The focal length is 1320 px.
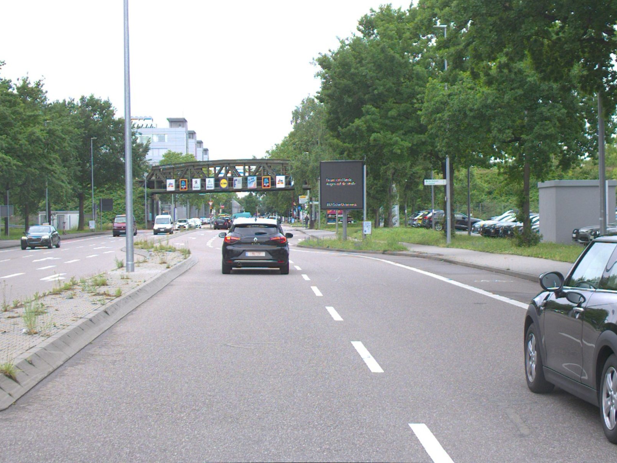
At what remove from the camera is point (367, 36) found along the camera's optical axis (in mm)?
73724

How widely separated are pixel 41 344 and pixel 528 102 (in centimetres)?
3604

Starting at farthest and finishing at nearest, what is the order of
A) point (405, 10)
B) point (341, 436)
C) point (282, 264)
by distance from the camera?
point (405, 10) → point (282, 264) → point (341, 436)

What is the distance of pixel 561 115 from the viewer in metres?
46.2

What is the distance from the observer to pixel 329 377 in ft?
40.6

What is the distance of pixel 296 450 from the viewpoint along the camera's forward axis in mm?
8593

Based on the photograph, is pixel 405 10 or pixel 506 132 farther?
pixel 405 10

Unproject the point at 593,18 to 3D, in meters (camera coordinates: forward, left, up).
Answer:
(28.72, -6.20, 4.60)

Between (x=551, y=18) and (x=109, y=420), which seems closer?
(x=109, y=420)

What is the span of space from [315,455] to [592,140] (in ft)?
132

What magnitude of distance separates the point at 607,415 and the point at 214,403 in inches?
122

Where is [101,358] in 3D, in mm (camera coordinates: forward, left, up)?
(13674, 2145, -1307)

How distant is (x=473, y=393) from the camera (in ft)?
37.6

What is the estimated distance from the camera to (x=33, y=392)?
10828 millimetres

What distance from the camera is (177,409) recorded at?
407 inches

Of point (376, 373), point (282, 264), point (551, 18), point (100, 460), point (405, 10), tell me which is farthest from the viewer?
point (405, 10)

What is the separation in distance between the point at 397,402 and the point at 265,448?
7.84 ft

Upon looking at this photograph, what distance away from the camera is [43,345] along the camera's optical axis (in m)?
13.4

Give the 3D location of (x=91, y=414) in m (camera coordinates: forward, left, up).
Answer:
(10.07, 1.66, -1.38)

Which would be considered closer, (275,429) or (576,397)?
(275,429)

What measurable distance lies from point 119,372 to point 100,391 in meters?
1.37

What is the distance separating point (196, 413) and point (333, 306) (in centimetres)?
1192

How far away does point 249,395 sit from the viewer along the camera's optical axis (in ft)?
36.4
